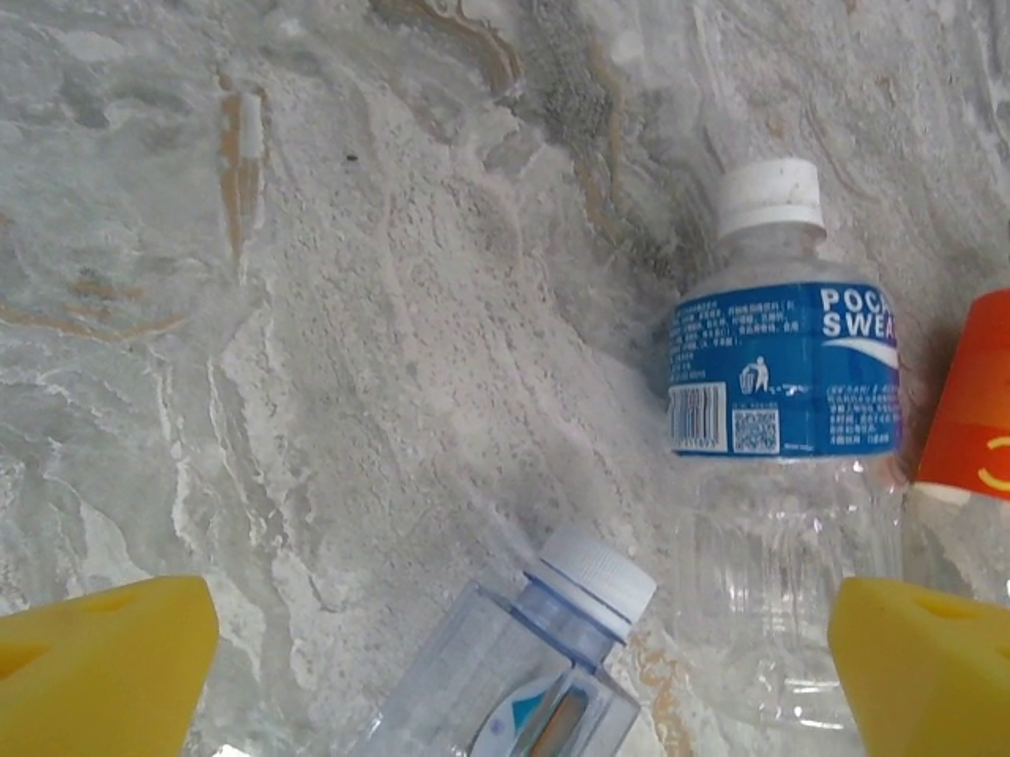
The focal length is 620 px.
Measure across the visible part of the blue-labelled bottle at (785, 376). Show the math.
Real size ≈ 19.3 cm
Edge pixels: (785, 160), (785, 724)
Size in pixels = 724 - 160 = 564 px
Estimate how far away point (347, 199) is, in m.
0.188
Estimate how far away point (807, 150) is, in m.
0.240
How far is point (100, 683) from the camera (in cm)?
7.0
